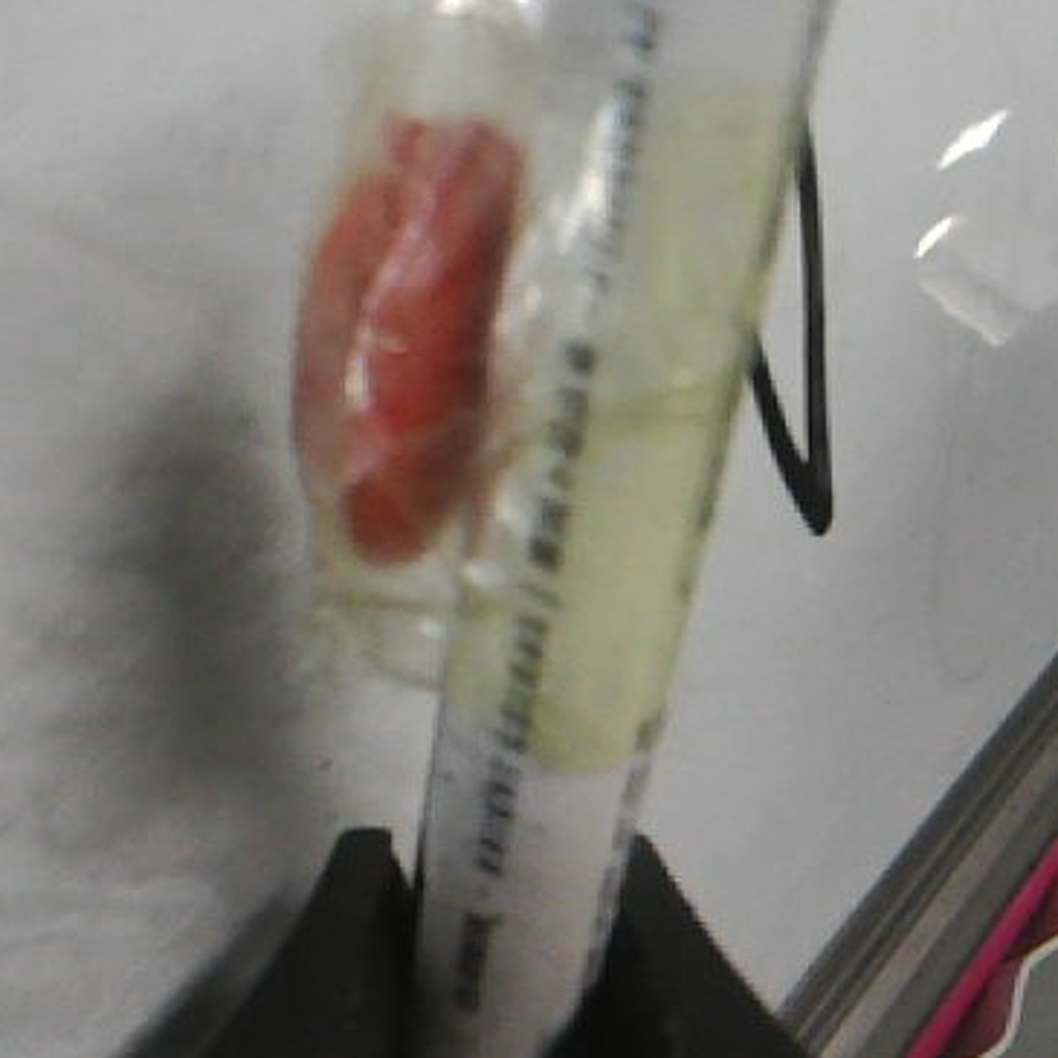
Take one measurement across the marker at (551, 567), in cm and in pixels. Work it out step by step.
Physical span ≈ 1.3 cm
Endpoints: (470, 553), (692, 594)
Apparent span = √((692 - 470)² + (594 - 553)²) = 226 px
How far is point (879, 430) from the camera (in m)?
0.185
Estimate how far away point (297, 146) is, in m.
0.123
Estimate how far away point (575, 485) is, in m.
0.077
